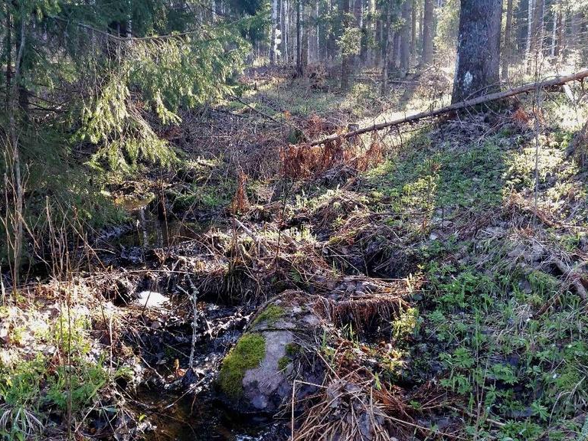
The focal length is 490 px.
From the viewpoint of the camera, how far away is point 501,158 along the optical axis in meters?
7.61

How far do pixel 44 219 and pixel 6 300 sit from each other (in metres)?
1.58

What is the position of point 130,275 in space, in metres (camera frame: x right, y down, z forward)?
(-2.02, 0.68, 5.87)

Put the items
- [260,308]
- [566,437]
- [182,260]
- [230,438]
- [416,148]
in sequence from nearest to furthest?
[566,437] < [230,438] < [260,308] < [182,260] < [416,148]

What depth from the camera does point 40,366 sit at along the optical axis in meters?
3.73

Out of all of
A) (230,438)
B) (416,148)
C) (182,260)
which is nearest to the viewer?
(230,438)

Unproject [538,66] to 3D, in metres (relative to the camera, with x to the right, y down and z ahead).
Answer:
(4.71, -2.97, 9.82)

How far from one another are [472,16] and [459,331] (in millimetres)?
7178

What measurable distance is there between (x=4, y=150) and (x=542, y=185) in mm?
6420

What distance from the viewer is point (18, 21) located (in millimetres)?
5228

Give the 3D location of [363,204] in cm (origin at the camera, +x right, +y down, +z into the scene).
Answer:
(103, -24, 744)

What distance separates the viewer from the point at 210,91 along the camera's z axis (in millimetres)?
7969

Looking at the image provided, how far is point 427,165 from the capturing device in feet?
26.8

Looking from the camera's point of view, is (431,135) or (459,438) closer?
(459,438)

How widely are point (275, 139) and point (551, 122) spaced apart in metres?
5.34

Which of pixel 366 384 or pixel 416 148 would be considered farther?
pixel 416 148

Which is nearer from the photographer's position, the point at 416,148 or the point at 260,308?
the point at 260,308

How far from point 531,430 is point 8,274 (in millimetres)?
5606

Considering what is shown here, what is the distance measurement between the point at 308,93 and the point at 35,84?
48.2 feet

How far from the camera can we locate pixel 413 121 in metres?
9.82

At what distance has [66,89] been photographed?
6768 mm

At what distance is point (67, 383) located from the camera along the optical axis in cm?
310

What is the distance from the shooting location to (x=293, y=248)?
619cm
